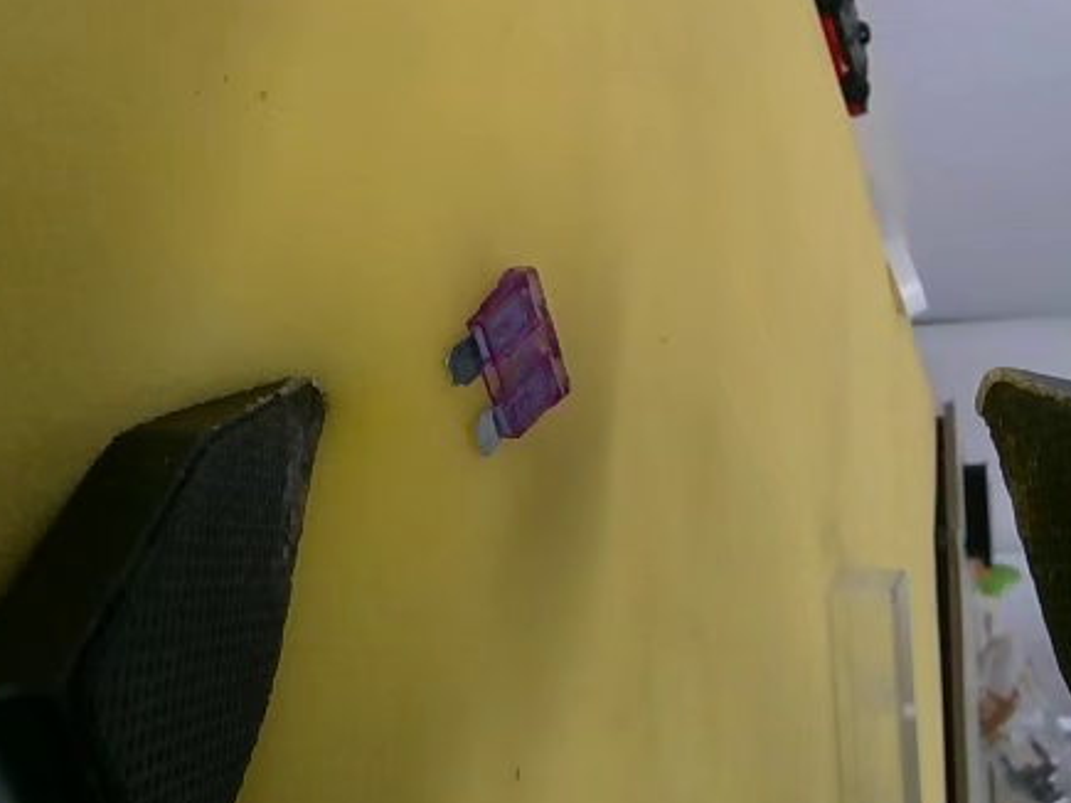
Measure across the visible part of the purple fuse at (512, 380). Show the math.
Physical size ≈ 1.9 cm
Opposite edges: (486, 298), (528, 427)
Size in the image = √((528 - 486)² + (427 - 298)²) = 136 px
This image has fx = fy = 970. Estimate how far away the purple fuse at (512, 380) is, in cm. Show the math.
Depth = focal length · physical size / size in the image = 970 · 1.9 / 136 = 13.6 cm
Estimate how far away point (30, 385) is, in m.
0.073
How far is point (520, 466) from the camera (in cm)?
13.7
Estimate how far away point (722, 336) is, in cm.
24.5
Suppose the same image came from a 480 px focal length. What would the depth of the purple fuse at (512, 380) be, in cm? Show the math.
Depth = focal length · physical size / size in the image = 480 · 1.9 / 136 = 6.7 cm
